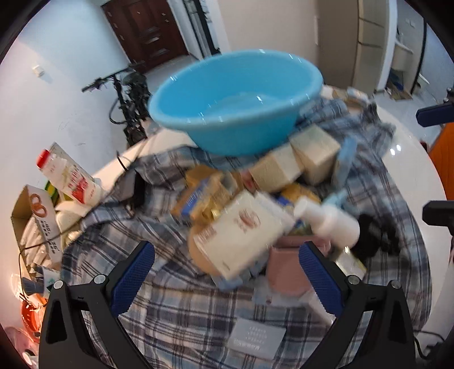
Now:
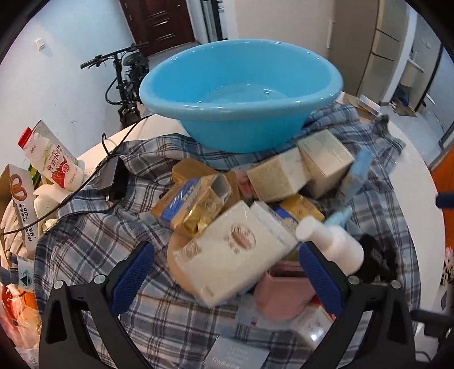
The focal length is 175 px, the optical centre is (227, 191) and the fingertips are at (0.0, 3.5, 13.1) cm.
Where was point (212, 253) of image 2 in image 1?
[226, 233]
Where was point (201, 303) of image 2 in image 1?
[220, 283]
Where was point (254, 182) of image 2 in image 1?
[256, 178]
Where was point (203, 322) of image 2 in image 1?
[224, 307]
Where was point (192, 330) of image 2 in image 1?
[214, 316]
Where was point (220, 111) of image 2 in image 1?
[221, 121]
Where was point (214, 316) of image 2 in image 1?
[233, 301]
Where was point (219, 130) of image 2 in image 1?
[222, 137]
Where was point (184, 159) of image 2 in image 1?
[195, 166]
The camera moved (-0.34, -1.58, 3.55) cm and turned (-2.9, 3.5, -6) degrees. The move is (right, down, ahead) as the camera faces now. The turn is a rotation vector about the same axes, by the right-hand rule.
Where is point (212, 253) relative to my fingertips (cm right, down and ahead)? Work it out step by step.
In image 1: (226, 233)
Lens distortion: small
Corrected for the turn = (226, 233) rotated by (2.9, -3.5, 6) degrees = (211, 223)
Parallax in y = 223 - 253 = -30 px
Pixels from centre = 223 - 191 = 32 px
Depth = (focal length * move down - pixels from centre * move ahead) / parallax = (175 * (-1.58) - 32 * 3.55) / (-30) = (-276.5 - 113.6) / (-30) = -390.1 / (-30) = 13.0 cm
Right of the camera: about -1.1 cm
Down from the camera: about 4.8 cm
Offset = (right, down, depth) - fingertips = (-1.1, 4.8, 13.0) - (0.0, 3.5, 13.1) = (-1.1, 1.3, -0.1) cm
Between the fingers? maybe
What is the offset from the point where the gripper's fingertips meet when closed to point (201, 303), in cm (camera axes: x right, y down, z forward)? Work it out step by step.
In image 1: (220, 283)
Lens distortion: too large to triangulate
Depth: about 16.1 cm
Right of the camera: about -2.7 cm
Down from the camera: about 12.1 cm
Offset = (right, down, depth) - fingertips = (-2.7, 12.1, 16.1) - (0.0, 3.5, 13.1) = (-2.7, 8.6, 3.0) cm
Between the fingers? no
